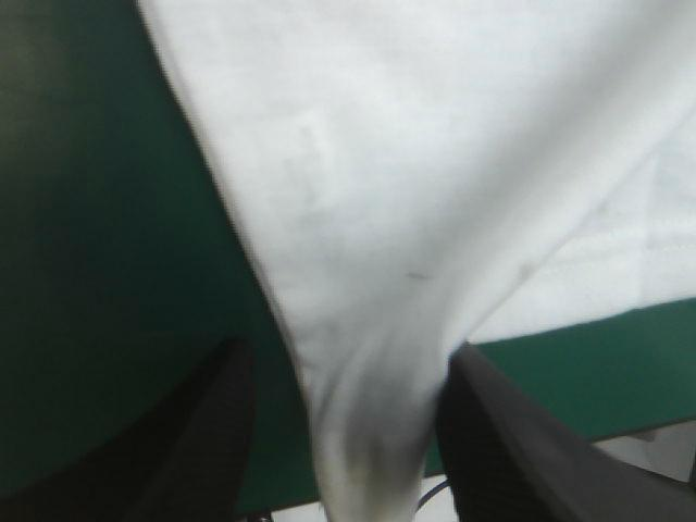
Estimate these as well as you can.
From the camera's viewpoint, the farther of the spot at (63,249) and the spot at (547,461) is the spot at (63,249).
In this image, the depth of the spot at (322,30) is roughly 10 centimeters.
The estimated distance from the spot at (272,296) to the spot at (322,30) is 6 centimeters.
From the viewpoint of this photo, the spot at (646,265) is 14 centimeters away.
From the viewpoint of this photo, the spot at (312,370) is 13 centimeters away.
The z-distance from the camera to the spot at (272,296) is 12 centimeters.
